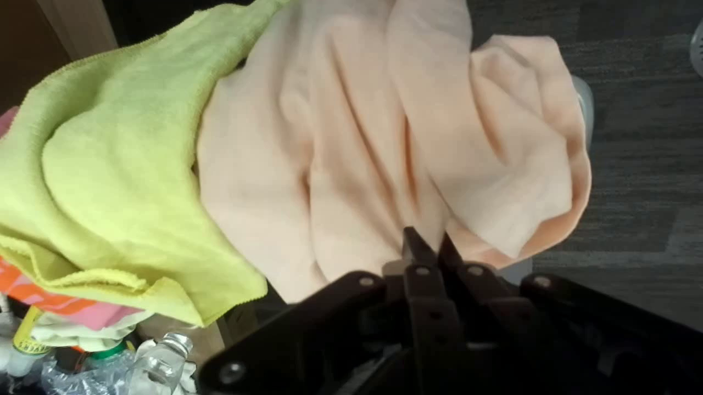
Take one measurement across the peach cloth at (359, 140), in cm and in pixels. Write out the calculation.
Actual span ~ 17.8 cm
Endpoints: (199, 167), (578, 104)
Span in pixels = sqrt((578 - 199)**2 + (167 - 104)**2) = 384 px
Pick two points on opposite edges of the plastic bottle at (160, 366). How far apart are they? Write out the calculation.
Actual span ~ 9.2 cm
Endpoints: (139, 358), (181, 374)
Span in pixels = sqrt((181 - 139)**2 + (374 - 358)**2) = 45 px
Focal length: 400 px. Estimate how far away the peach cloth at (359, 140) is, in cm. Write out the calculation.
Depth = focal length * actual span / span in pixels = 400 * 17.8 / 384 = 18.5 cm
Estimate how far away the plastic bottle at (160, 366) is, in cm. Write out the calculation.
Depth = focal length * actual span / span in pixels = 400 * 9.2 / 45 = 81.8 cm
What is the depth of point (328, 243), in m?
0.180
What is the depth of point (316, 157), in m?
0.180
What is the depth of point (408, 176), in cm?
17.9
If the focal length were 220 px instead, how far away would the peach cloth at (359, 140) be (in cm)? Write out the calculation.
Depth = focal length * actual span / span in pixels = 220 * 17.8 / 384 = 10.2 cm
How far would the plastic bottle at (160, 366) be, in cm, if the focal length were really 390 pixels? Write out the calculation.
Depth = focal length * actual span / span in pixels = 390 * 9.2 / 45 = 79.7 cm
